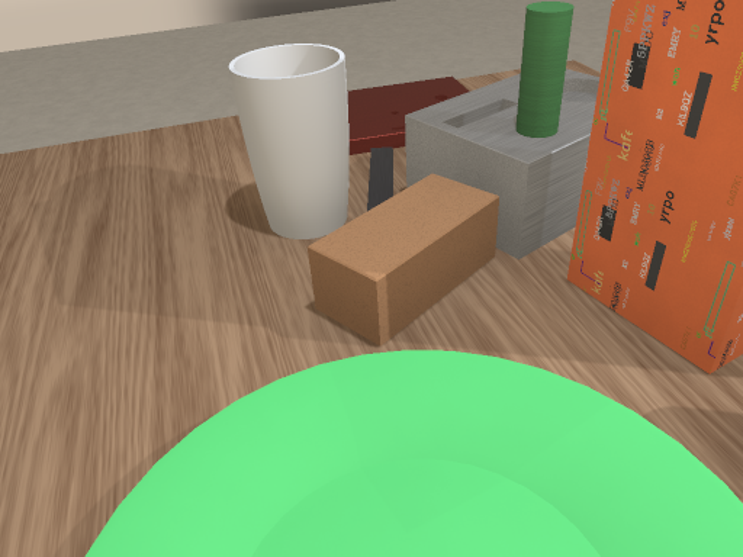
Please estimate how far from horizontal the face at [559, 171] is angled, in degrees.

90°

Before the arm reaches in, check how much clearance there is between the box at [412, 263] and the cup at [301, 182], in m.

0.041 meters

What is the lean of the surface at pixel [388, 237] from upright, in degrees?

90°

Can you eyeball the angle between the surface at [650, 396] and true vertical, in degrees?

90°

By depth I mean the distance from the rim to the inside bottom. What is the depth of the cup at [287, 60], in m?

0.089 meters

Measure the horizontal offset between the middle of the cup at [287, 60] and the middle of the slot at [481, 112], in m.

0.104 meters

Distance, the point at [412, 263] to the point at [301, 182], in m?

0.092 meters

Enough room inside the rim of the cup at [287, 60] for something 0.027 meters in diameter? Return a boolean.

True

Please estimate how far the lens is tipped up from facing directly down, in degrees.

54°

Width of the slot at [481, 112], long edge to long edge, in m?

0.012 meters

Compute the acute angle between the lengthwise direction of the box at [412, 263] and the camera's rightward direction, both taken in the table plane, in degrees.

47°

